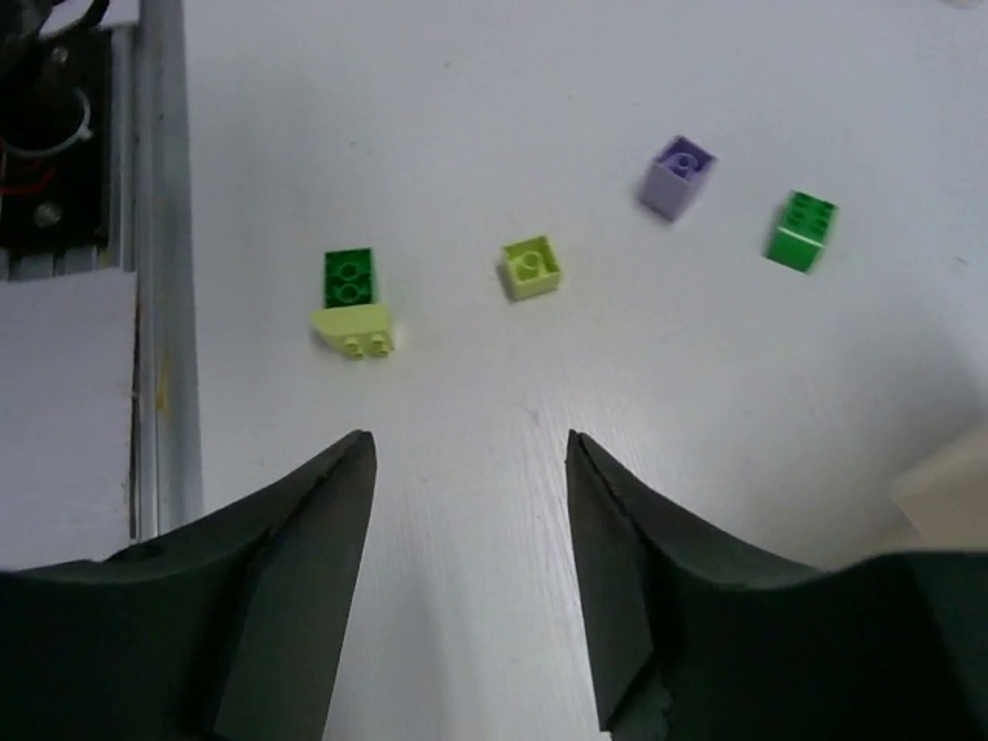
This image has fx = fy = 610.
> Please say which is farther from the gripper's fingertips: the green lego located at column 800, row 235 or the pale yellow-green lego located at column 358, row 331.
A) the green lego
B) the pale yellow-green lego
A
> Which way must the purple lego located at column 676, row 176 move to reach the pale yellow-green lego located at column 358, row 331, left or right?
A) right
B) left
B
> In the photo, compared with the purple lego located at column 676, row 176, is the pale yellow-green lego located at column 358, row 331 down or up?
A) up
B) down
B
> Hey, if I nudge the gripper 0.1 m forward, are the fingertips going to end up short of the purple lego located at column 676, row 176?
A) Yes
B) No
A
